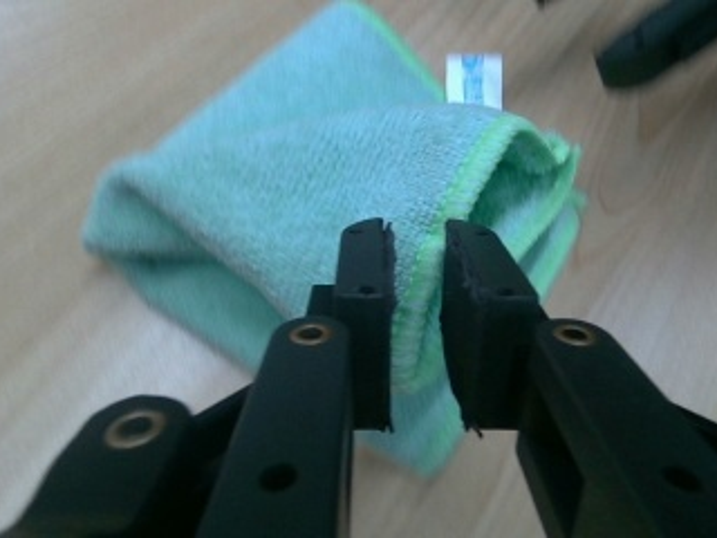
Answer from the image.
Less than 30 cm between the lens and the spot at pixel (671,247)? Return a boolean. true
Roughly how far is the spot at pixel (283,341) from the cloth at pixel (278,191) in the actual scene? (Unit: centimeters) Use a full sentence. distance from the spot at pixel (283,341) to the cloth at pixel (278,191) is roughly 6.3 cm
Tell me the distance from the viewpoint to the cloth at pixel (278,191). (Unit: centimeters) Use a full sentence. From the viewpoint of this photo, the cloth at pixel (278,191) is 12.7 cm away.
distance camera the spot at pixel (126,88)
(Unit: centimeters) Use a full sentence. From where the picture was taken, the spot at pixel (126,88) is about 18.2 cm away.
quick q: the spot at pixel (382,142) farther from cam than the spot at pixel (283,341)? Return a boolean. true
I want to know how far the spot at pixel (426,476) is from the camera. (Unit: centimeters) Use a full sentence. The z-distance from the camera to the spot at pixel (426,476) is 15.1 cm.
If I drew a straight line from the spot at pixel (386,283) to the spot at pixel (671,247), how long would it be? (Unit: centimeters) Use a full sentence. Taking depth into account, the spot at pixel (386,283) and the spot at pixel (671,247) are 16.1 cm apart.
